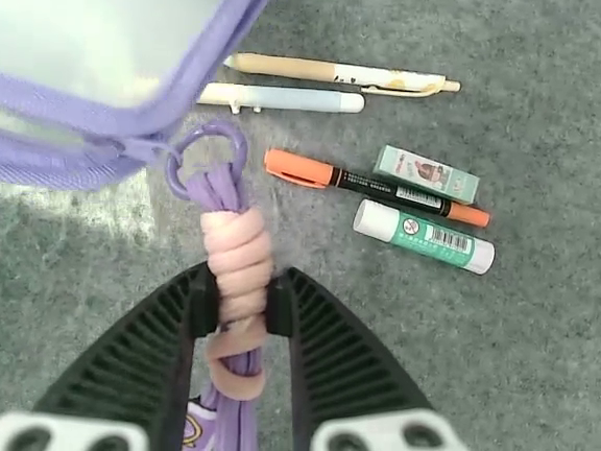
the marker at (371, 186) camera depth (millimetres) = 277
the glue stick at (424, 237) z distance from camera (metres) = 0.269
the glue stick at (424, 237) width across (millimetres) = 19
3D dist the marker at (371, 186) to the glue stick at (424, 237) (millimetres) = 41
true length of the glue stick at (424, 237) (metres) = 0.083
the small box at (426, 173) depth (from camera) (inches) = 10.7
